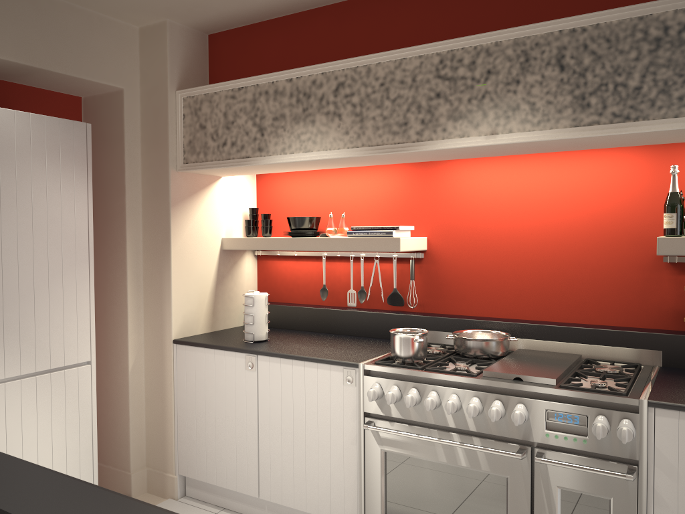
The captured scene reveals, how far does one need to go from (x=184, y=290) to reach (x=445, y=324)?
167 cm

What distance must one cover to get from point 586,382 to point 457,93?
1.45 metres

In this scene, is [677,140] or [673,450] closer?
[673,450]

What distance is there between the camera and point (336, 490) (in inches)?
123

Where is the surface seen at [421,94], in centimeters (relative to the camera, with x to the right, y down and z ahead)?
(38, -77, 287)

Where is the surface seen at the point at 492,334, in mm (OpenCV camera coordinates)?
(838, 454, 3310)

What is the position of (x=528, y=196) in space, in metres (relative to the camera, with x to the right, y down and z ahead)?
(1.05, -0.32, 3.36)

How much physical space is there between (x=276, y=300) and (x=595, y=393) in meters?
2.44

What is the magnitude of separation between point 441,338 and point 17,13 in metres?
2.94

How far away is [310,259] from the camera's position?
13.7ft

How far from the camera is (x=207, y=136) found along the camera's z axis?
3620mm

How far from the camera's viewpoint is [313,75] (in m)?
3.20

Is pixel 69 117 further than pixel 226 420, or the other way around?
pixel 69 117

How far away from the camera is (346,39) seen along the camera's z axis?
340 centimetres

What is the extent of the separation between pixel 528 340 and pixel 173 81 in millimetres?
2637

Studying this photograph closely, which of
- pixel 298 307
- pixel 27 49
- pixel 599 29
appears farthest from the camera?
pixel 298 307

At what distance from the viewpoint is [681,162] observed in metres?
2.96

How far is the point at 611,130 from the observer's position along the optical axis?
2.42 m

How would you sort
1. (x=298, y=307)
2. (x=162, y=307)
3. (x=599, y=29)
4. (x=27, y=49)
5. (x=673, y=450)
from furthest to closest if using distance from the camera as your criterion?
(x=298, y=307) → (x=162, y=307) → (x=27, y=49) → (x=599, y=29) → (x=673, y=450)

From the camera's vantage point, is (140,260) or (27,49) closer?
(27,49)

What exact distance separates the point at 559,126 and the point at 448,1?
1.00m

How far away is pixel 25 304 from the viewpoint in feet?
9.49

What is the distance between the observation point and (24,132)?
2.88 meters
